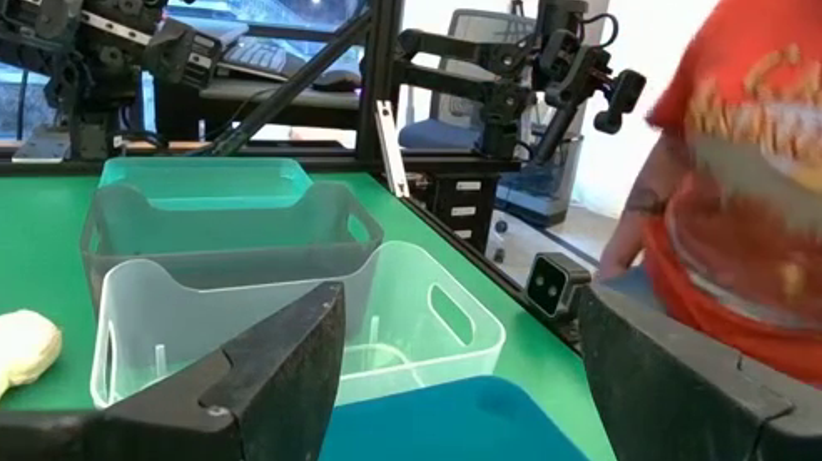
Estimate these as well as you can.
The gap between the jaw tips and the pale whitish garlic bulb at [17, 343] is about 30.6 centimetres.
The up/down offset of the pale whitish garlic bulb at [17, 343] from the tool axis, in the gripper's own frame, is 11.7 centimetres down.
